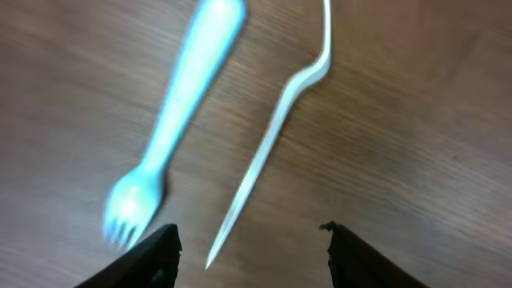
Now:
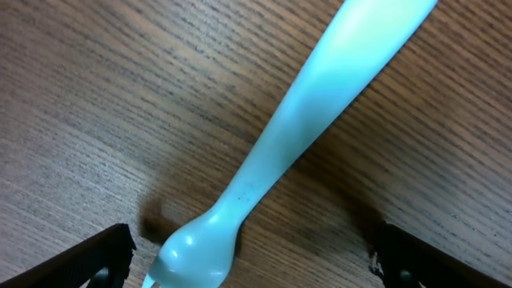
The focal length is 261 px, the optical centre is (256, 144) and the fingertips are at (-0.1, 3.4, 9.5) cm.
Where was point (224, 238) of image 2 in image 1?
[154, 178]
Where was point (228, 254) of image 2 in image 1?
[156, 191]
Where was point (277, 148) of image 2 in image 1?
[175, 116]
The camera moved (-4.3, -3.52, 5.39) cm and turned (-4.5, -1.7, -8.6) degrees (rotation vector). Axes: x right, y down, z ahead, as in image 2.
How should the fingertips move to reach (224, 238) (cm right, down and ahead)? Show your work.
In image 1: (154, 178)
Lens distortion: small
Without the rotation = (154, 178) rotated by (4.5, 1.7, 8.6) degrees = (161, 142)
Shift in y = 142 - 238 = -96 px
Pixels from centre = 142 - 144 = -2 px
Depth = (focal length × move down - pixels from centre × move ahead) / shift = (261 × (-3.52) - (-2) × 5.39) / (-96) = (-918.72 - (-10.78)) / (-96) = -907.94 / (-96) = 9.5 cm
Right of the camera = (x - centre x) × depth / focal length = (224 - 256) × 9.5 / 261 = -1.2 cm
Down from the camera = (y - centre y) × depth / focal length = (238 - 144) × 9.5 / 261 = 3.4 cm
Offset = (right, down, depth) - fingertips = (-1.2, 3.4, 9.5) - (-0.1, 3.4, 9.5) = (-1.1, 0.0, 0.0) cm
Between the fingers? yes
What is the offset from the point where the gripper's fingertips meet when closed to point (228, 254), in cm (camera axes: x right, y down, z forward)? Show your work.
In image 1: (156, 191)
Lens distortion: small
Without the rotation = (156, 191) rotated by (4.5, 1.7, 8.6) degrees = (161, 155)
Shift in y = 155 - 254 = -99 px
Pixels from centre = 155 - 144 = 11 px
Depth = (focal length × move down - pixels from centre × move ahead) / shift = (261 × (-3.52) - 11 × 5.39) / (-99) = (-918.72 - 59.29) / (-99) = -978.01 / (-99) = 9.9 cm
Right of the camera = (x - centre x) × depth / focal length = (228 - 256) × 9.9 / 261 = -1.1 cm
Down from the camera = (y - centre y) × depth / focal length = (254 - 144) × 9.9 / 261 = 4.2 cm
Offset = (right, down, depth) - fingertips = (-1.1, 4.2, 9.9) - (-0.1, 3.4, 9.5) = (-1.0, 0.8, 0.4) cm
Between the fingers? yes
